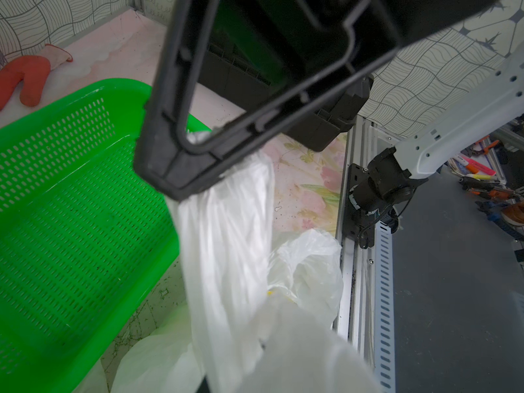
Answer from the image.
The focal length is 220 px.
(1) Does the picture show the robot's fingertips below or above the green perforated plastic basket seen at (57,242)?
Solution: In the picture, the robot's fingertips are below the green perforated plastic basket seen at (57,242).
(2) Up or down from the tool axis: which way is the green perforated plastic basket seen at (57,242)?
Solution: In the tool frame, pointing straight at the green perforated plastic basket seen at (57,242) requires the gripper to move down.
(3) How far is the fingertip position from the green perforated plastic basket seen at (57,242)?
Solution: Around 0.352 m to the green perforated plastic basket seen at (57,242).
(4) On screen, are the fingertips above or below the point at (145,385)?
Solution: In the photo, the fingertips are above the point at (145,385).
